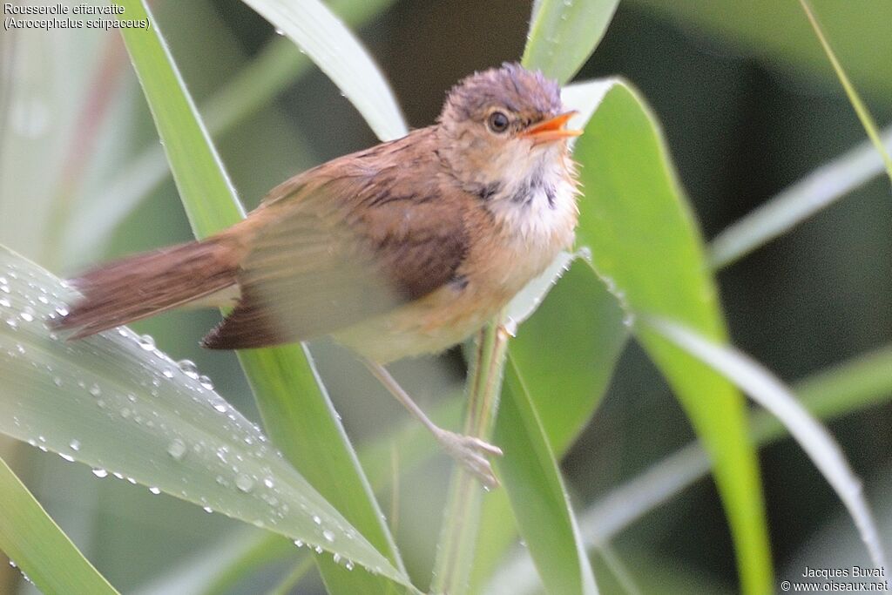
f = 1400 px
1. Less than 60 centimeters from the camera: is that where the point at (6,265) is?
yes
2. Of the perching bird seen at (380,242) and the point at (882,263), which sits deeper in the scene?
the point at (882,263)
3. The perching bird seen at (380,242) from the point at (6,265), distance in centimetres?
8.9 centimeters
